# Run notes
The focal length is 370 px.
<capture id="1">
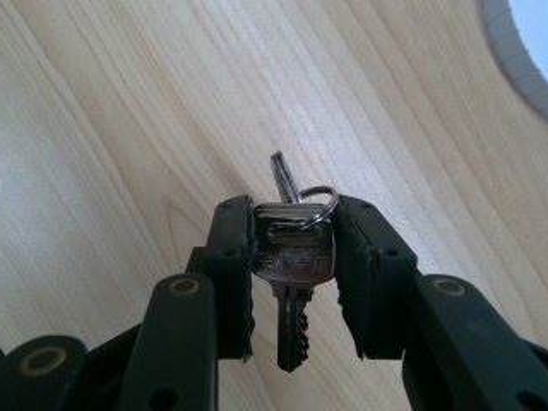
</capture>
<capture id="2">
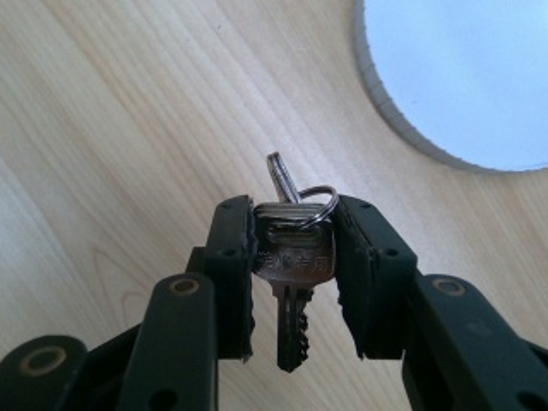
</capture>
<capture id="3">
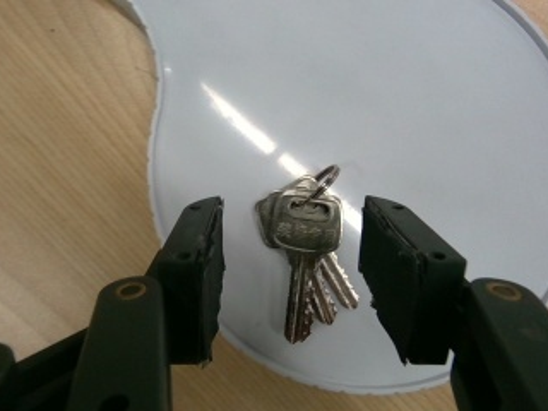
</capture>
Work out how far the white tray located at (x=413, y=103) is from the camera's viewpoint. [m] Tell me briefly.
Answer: 0.149 metres from the camera.
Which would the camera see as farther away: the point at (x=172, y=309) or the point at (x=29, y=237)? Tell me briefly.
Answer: The point at (x=29, y=237), by depth.
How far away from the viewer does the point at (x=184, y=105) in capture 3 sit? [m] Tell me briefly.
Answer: Close to 0.141 metres.
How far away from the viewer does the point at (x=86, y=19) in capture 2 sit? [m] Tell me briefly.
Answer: 0.192 metres.
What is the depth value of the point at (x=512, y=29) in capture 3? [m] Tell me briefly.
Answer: About 0.152 metres.
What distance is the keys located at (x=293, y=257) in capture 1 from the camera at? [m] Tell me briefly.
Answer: Somewhere near 0.100 metres.
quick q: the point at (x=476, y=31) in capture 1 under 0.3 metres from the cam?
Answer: Yes
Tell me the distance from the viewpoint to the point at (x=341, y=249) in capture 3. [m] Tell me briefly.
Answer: Estimated at 0.142 metres.
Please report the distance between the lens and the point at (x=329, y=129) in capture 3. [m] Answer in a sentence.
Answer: It's roughly 0.146 metres from the lens.
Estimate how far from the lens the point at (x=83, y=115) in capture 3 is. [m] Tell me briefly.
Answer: 0.148 metres or so.
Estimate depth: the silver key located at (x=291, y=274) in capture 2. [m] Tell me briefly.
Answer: Depth: 0.100 metres.
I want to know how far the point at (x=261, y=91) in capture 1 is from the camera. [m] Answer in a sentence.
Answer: Its depth is about 0.173 metres.
